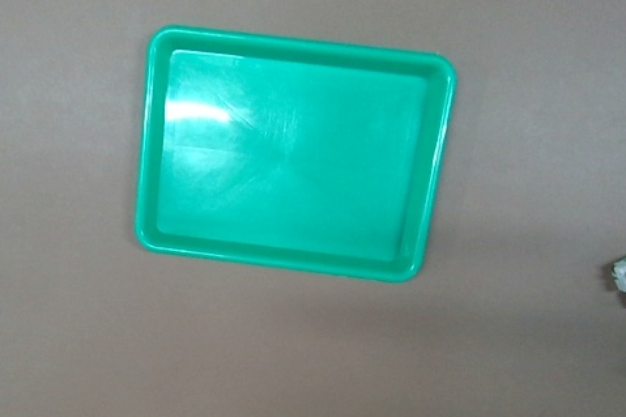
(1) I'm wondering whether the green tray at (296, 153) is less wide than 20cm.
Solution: no
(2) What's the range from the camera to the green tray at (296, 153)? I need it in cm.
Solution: 59.2
